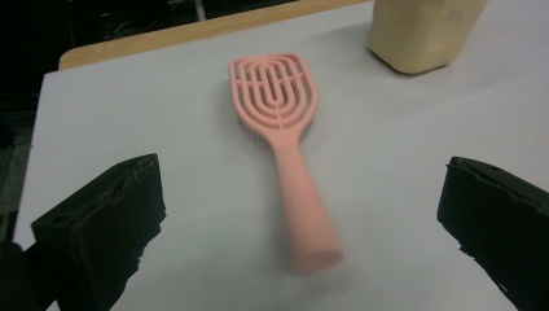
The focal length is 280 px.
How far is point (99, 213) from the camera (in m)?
0.061
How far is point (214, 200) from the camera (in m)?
0.214
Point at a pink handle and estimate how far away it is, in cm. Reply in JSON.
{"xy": [317, 249], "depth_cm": 15.3}
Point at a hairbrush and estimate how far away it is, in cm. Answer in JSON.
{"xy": [275, 99], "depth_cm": 24.7}
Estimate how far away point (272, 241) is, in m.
0.192
